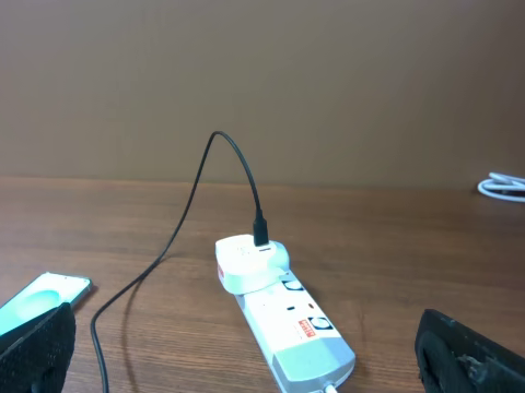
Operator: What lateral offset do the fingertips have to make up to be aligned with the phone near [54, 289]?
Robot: 0.208 meters to the left
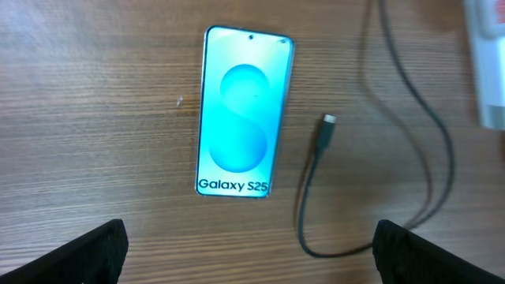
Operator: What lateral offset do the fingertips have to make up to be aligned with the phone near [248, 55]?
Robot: 0.003 meters to the left
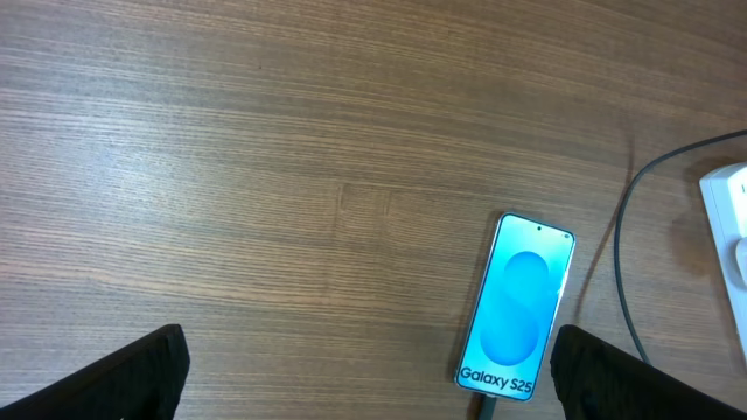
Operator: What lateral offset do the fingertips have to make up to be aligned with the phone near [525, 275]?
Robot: 0.125 meters to the right
